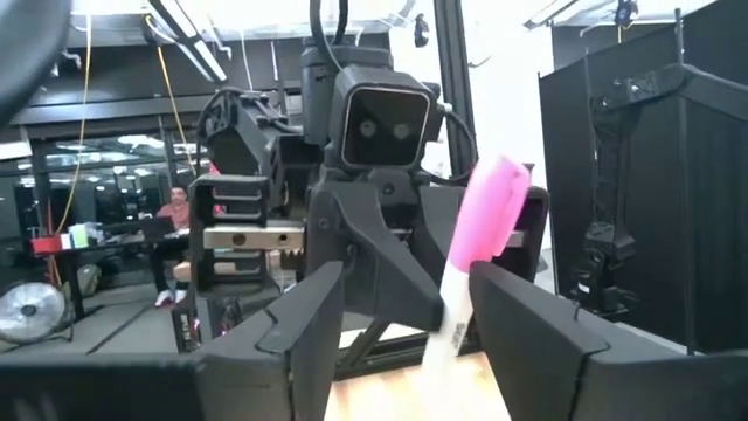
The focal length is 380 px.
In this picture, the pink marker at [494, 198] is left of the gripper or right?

right

